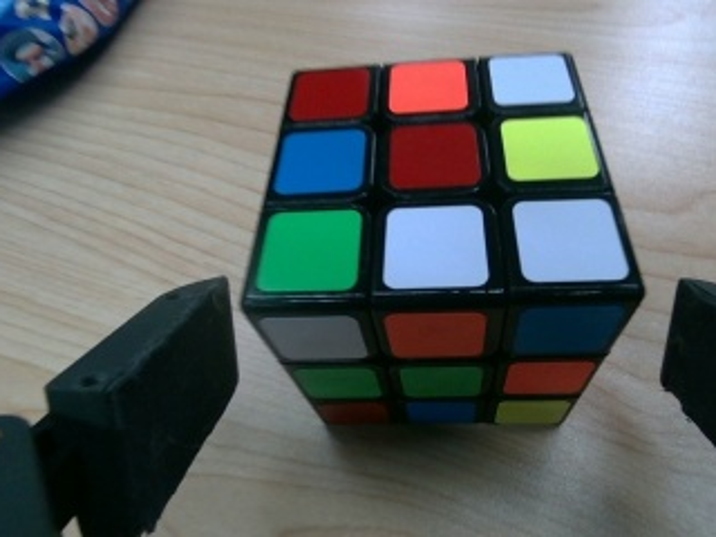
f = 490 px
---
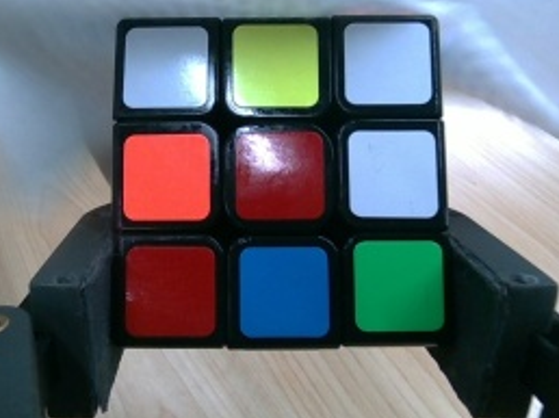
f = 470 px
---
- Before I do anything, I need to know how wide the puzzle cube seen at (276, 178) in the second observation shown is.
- 6 cm
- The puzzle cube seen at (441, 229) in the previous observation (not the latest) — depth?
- 7 cm
